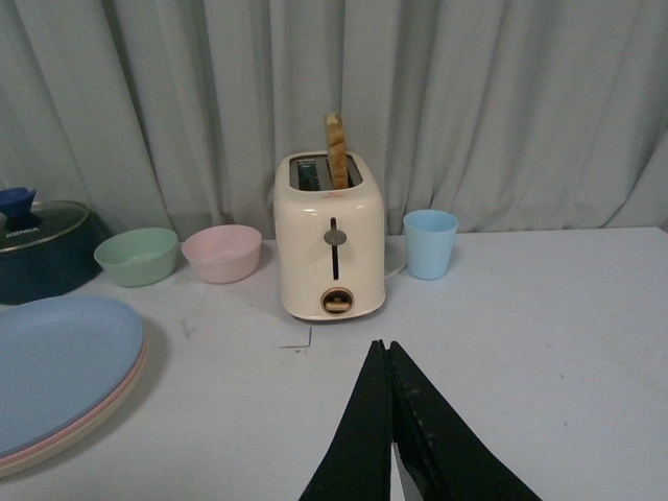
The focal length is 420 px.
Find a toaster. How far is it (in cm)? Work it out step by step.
Position in the image: (330, 230)
Endpoints: (277, 239), (384, 231)
Apparent size = sqrt((384 - 277)**2 + (239 - 231)**2) = 107 px
Actual size ~ 12.5 cm
Depth = focal length * actual size / apparent size = 420 * 12.5 / 107 = 49.1 cm
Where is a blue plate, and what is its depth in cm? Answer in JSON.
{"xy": [68, 349], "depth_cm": 48.9}
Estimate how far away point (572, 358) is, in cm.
46.5
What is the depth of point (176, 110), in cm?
59.7
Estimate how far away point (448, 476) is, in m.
0.060
